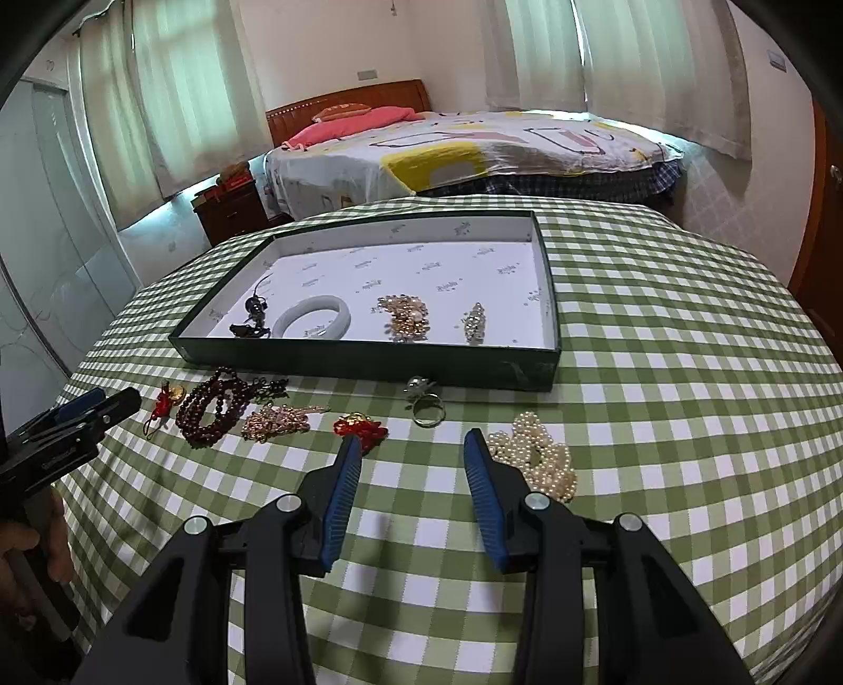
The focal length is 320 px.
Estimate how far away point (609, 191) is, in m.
0.775
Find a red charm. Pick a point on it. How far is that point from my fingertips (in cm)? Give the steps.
Where the fingertips would meet: at (413, 451), depth ≈ 12.9 cm
Red charm: at (370, 431), depth ≈ 17.2 cm
Forward = object depth - fingertip depth = 17.2 - 12.9 = 4.3 cm
Right of the fingertips ≈ -2.3 cm
Down from the fingertips ≈ 0.1 cm
Straight-line distance = √(forward² + right² + down²) = √(4.3² + (-2.3)² + 0.1²) = 4.9 cm
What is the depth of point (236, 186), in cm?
167.7
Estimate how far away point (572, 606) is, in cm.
4.3
